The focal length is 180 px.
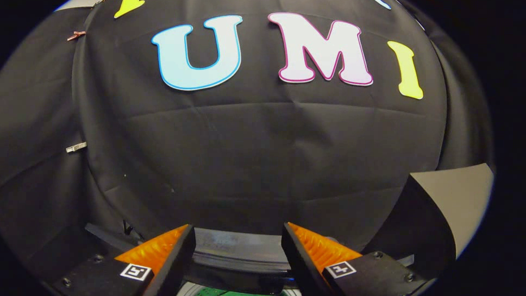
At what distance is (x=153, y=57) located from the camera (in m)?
0.46

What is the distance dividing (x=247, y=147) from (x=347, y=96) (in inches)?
15.27

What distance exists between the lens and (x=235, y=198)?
615mm

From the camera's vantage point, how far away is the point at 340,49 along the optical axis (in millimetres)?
472

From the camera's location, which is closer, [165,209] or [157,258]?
[157,258]

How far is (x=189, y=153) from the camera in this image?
0.56 m

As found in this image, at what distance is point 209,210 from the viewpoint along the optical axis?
63.3 cm

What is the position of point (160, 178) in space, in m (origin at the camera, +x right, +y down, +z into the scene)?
(-0.391, 0.130, 0.591)

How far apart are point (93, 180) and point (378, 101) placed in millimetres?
1257

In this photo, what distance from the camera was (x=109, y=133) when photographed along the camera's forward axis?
0.53 meters

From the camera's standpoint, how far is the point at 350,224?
2.200ft

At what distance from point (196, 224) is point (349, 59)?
94.2 cm

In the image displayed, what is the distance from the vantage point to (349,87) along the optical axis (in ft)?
1.69

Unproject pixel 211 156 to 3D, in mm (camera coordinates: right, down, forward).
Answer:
(-170, 32, 568)

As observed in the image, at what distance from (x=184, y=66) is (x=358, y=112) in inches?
23.48

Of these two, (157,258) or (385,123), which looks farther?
(385,123)

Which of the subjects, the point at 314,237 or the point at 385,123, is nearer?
the point at 314,237
